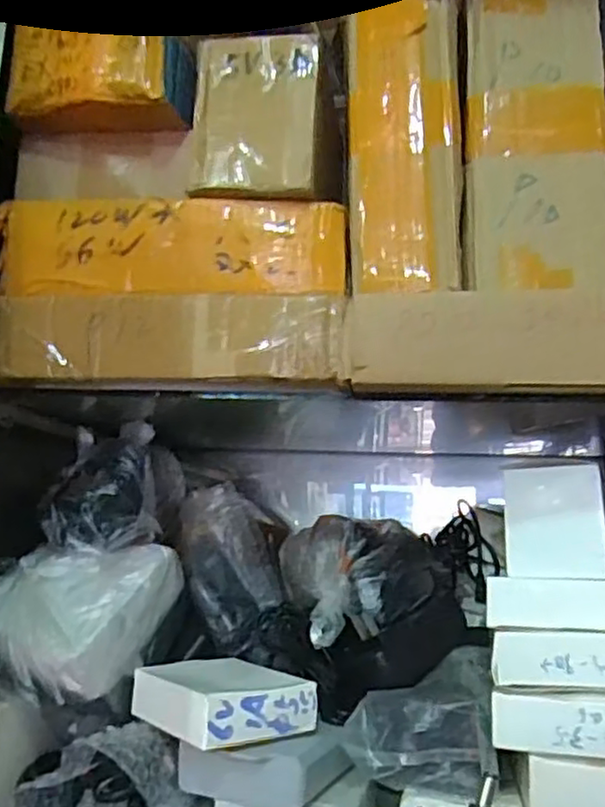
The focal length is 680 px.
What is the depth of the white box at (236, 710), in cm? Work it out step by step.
Endpoints: (130, 709), (317, 698)
True span ~ 11.8 cm
Span in pixels = sqrt((317 - 130)**2 + (709 - 698)**2) = 187 px
Distance from the camera = focal length * true span / span in pixels = 680 * 11.8 / 187 = 42.9 cm
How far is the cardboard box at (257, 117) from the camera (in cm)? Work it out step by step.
Endpoints: (266, 35), (266, 200)
True span ~ 10.8 cm
Span in pixels = 200 - 35 = 165 px
Distance from the camera = focal length * true span / span in pixels = 680 * 10.8 / 165 = 44.5 cm
